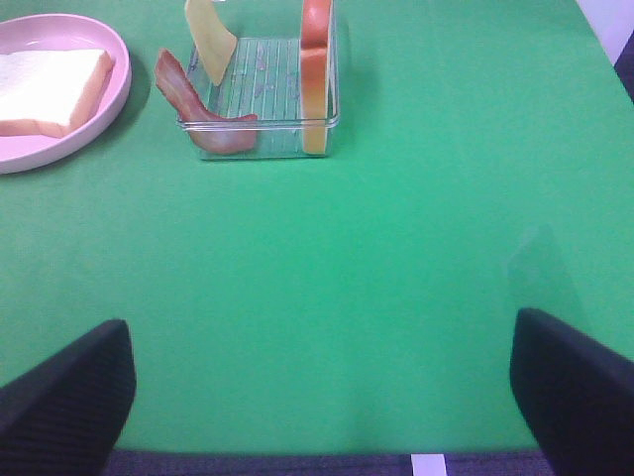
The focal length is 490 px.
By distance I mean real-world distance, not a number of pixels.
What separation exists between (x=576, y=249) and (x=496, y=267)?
0.063m

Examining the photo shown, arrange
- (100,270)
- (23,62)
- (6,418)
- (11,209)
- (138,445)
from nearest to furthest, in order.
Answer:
1. (6,418)
2. (138,445)
3. (100,270)
4. (11,209)
5. (23,62)

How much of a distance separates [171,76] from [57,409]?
33.9 centimetres

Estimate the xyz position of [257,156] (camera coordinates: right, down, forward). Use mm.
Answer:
(-53, -57, 436)

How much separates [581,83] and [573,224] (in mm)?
168

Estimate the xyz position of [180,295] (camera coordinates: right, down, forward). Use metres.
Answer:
(-0.101, 0.055, 0.366)

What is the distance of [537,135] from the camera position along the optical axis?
1.451ft

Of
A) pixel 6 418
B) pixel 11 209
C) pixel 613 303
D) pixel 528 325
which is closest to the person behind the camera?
pixel 6 418

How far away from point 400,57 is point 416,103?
69 mm

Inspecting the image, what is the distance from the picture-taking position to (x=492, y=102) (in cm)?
46.7

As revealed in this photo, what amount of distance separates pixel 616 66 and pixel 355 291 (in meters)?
0.409

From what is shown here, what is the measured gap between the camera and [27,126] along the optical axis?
44.2 centimetres

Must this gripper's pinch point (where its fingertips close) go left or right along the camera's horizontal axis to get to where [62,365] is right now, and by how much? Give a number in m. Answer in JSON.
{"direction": "left", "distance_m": 0.047}

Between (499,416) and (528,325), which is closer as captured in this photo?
(528,325)

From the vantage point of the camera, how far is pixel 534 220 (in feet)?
1.285

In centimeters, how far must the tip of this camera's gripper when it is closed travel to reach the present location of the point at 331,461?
21.7

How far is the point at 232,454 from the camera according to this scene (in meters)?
0.305

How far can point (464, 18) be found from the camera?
54.1cm

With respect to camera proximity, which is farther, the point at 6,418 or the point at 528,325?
the point at 528,325

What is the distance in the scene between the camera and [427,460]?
30.2 centimetres

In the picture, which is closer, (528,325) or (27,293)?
(528,325)

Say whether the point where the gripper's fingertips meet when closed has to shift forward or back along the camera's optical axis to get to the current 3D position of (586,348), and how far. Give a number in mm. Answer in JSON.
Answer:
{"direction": "back", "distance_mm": 24}

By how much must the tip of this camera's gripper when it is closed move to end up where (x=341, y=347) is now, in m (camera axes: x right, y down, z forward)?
(0.016, 0.056, 0.219)

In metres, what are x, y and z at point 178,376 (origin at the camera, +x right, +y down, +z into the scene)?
(-0.092, 0.104, 0.333)

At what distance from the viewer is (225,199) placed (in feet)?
1.359

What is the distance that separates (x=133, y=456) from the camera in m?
0.307

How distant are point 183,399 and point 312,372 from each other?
0.085m
